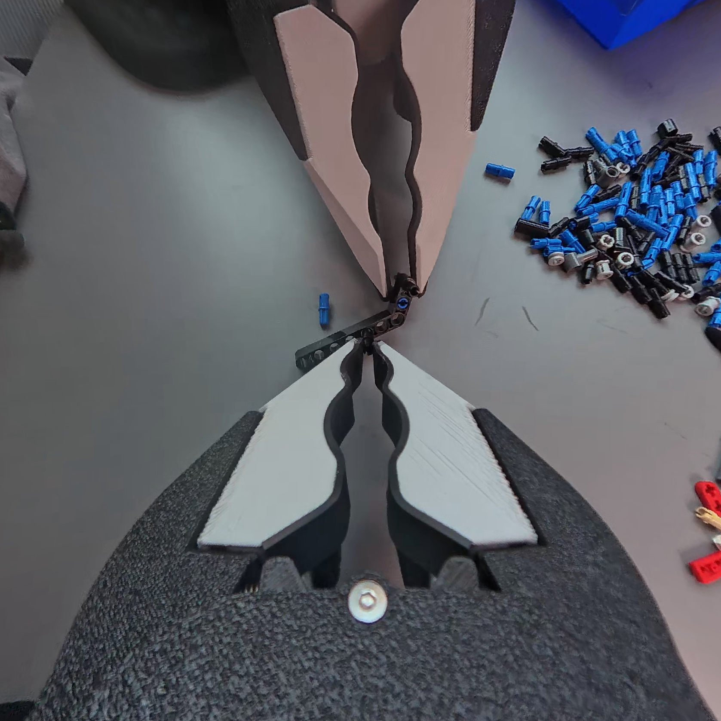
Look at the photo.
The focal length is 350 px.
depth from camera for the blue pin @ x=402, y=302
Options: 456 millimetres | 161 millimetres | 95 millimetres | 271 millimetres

161 millimetres

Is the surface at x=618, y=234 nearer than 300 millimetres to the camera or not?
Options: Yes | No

Yes

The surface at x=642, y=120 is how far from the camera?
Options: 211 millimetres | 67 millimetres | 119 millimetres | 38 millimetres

211 millimetres

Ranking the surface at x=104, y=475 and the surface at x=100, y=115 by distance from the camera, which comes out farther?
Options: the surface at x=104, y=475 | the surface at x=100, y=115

the surface at x=100, y=115

